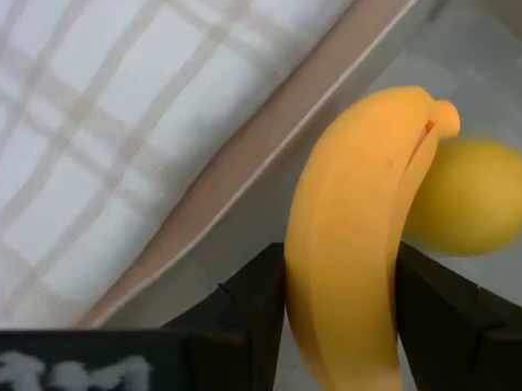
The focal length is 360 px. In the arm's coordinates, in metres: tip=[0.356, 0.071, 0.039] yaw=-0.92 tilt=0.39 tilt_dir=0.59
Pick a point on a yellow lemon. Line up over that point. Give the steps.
Yellow lemon: pixel (475, 194)
Going straight down, the gripper lands at: (335, 254)
Offset right in the picture ≈ 0.042 m
Offset up in the picture ≈ 0.018 m
Picture right, in the arm's axes = (cos(yaw), sin(yaw)) = (cos(-0.92), sin(-0.92)) = (0.606, -0.796)
Picture up, in the arm's axes = (-sin(yaw), cos(yaw)) = (0.796, 0.606)
Move = offset right * picture right + offset up * picture up = 0.042 * (0.606, -0.796) + 0.018 * (0.796, 0.606) = (0.040, -0.023) m
New position = tip + move = (0.356, 0.071) + (0.040, -0.023) = (0.396, 0.048) m
Length of the move = sqrt(0.040^2 + (-0.023)^2) = 0.046 m
Lined up to begin with (within 0.02 m)? 0.046 >= 0.02, so no
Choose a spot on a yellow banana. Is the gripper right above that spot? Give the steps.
Yellow banana: pixel (355, 226)
Going straight down, the gripper lands at: (335, 254)
Offset right in the picture ≈ 0.001 m
Offset up in the picture ≈ 0.010 m
Picture right, in the arm's axes = (cos(yaw), sin(yaw)) = (cos(-0.92), sin(-0.92)) = (0.606, -0.796)
Picture up, in the arm's axes = (-sin(yaw), cos(yaw)) = (0.796, 0.606)
Move = offset right * picture right + offset up * picture up = 0.001 * (0.606, -0.796) + 0.010 * (0.796, 0.606) = (0.009, 0.005) m
New position = tip + move = (0.356, 0.071) + (0.009, 0.005) = (0.365, 0.076) m
Length of the move = sqrt(0.009^2 + 0.005^2) = 0.010 m
Lined up (within 0.02 m)? 0.010 < 0.02, so yes
